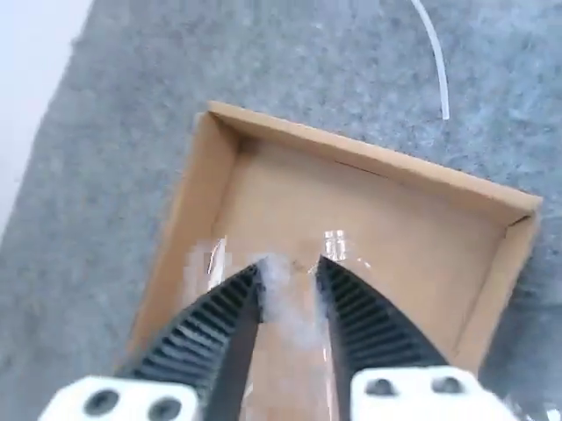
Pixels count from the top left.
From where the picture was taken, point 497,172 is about 193 millimetres away.
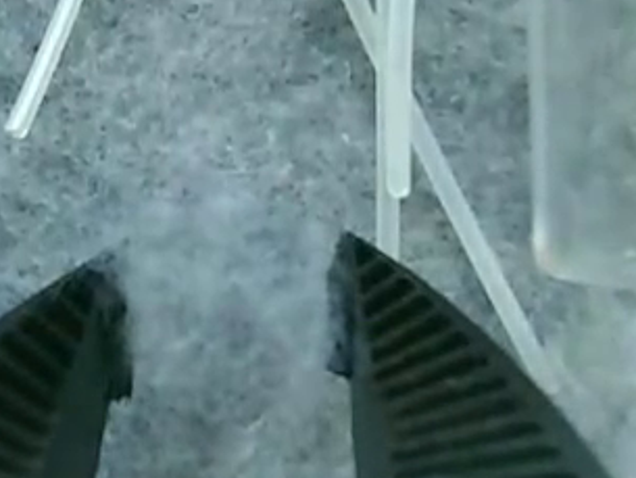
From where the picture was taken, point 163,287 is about 131 millimetres away.
